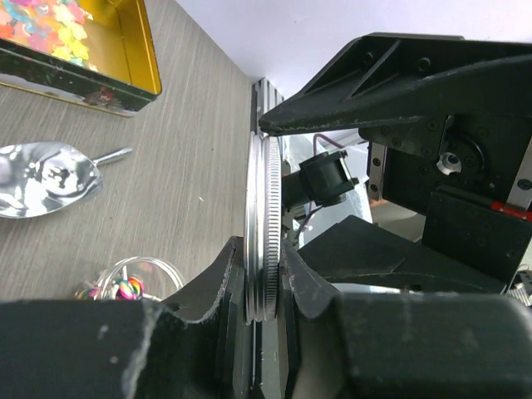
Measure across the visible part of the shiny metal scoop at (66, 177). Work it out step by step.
True size ≈ 5.3 cm
Opposite edges: (66, 145), (66, 205)
Size in the image = 205 - 145 = 60 px
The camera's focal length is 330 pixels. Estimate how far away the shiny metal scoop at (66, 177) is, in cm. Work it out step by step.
Depth = focal length * true size / size in the image = 330 * 5.3 / 60 = 29.1 cm
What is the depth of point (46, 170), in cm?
26.8
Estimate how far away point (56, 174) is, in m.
0.27
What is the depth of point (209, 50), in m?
0.60
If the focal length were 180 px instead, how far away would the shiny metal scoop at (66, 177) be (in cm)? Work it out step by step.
Depth = focal length * true size / size in the image = 180 * 5.3 / 60 = 15.9 cm
